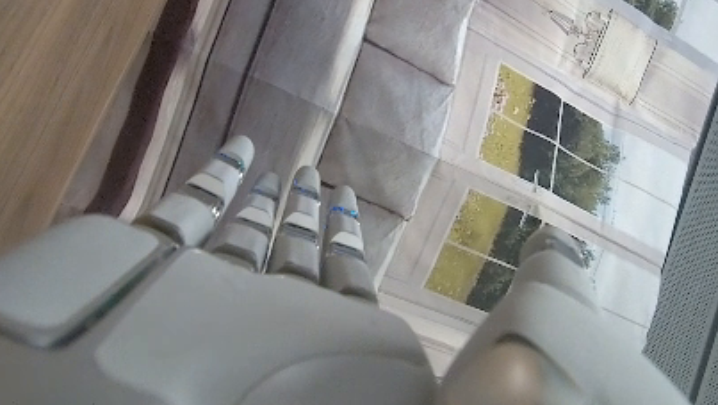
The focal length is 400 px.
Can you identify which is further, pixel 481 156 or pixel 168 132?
pixel 481 156

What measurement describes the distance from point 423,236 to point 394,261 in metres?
0.06

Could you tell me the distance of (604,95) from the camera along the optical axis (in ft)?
2.23

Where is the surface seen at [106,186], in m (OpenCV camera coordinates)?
(-0.311, -0.019, 0.494)

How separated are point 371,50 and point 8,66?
38.4cm

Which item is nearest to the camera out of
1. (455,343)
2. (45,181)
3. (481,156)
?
(45,181)

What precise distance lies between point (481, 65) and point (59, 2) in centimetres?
51.7

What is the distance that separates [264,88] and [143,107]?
0.492ft

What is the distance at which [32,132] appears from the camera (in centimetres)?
34.9

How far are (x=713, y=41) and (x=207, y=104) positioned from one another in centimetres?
88.1

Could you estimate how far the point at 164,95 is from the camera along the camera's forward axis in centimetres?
49.9

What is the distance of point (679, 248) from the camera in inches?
53.02

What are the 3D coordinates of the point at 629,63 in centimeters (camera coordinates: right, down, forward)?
(48.0, -22.8, 68.1)

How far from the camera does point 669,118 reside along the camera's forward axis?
71.3 cm

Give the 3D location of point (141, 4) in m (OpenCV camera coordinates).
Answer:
(-0.242, -0.204, 0.438)

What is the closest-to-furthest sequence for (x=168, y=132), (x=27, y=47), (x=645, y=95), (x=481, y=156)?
(x=27, y=47)
(x=168, y=132)
(x=481, y=156)
(x=645, y=95)

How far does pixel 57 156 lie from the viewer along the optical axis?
1.358 feet

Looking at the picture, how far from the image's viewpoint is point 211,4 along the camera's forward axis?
49.8 cm

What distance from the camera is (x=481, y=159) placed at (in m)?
0.58

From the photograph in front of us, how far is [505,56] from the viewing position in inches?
24.26

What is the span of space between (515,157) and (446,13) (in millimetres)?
229

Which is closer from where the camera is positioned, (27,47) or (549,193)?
(27,47)
